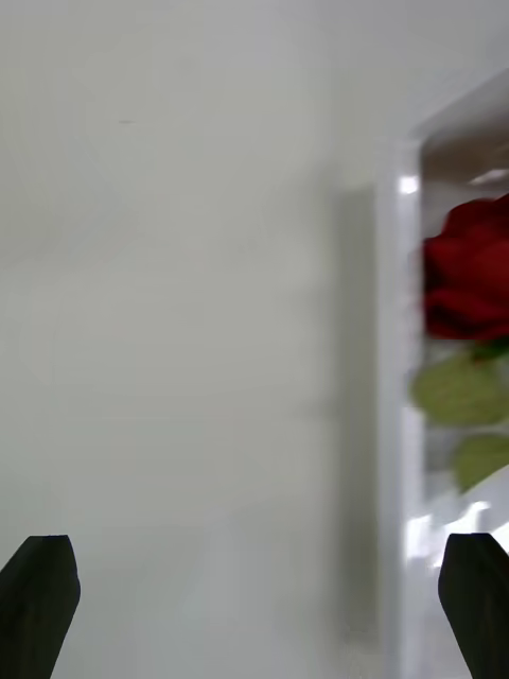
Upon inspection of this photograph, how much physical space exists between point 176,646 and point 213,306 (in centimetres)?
20.6

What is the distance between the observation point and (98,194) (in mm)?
226

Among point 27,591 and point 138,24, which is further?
point 138,24

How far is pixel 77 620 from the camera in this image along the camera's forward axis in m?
0.24

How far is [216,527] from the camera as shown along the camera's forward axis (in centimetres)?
24.6

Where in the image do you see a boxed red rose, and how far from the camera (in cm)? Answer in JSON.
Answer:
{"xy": [467, 264], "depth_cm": 20.5}

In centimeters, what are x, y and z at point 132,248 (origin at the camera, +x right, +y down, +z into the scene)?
(-6.5, -5.1, 23.0)

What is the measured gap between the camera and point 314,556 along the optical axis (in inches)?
9.99

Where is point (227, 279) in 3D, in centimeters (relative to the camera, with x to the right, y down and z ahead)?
(-1.2, -3.5, 23.7)

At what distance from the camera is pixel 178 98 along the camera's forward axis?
22.7 centimetres

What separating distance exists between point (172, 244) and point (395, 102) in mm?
154

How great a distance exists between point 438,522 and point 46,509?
0.23m

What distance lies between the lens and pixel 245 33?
22.9cm

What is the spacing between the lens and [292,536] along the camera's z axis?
0.825ft

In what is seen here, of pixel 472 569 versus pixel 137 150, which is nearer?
pixel 472 569

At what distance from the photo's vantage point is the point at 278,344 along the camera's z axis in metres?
0.24

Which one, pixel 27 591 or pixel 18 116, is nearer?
pixel 27 591

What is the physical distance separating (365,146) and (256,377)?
0.15 meters
